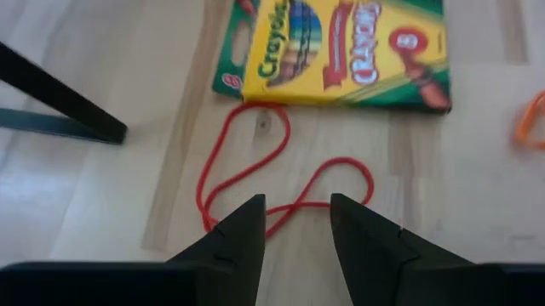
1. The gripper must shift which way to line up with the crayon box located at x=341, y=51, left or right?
right
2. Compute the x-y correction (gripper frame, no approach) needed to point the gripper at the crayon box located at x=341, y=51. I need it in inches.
0.9 right, then 2.3 up
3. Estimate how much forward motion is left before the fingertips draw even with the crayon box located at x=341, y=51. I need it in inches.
2.0
